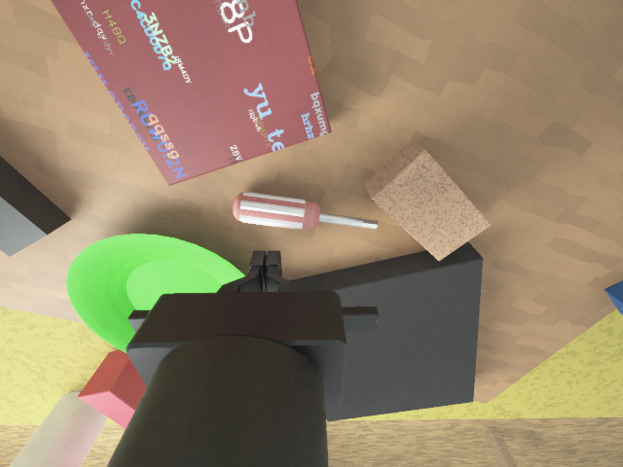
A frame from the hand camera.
Say the depth of the screwdriver at x=288, y=212. A rough figure will do.
Answer:
6 inches
Depth to the plate at x=138, y=279, please. A rough figure will do.
Answer:
8 inches
What's the distance from my viewpoint to the point at x=502, y=412? A rough figure will do.
Answer:
13 inches
Range to the cylinder at x=63, y=435? A rough figure will do.
Answer:
11 inches
am i right that the box at x=203, y=77 is further from camera than the block at x=115, y=388
Answer:
No
What's the z-distance of the point at x=13, y=347 from the camera? A rough figure will do.
Answer:
10 inches
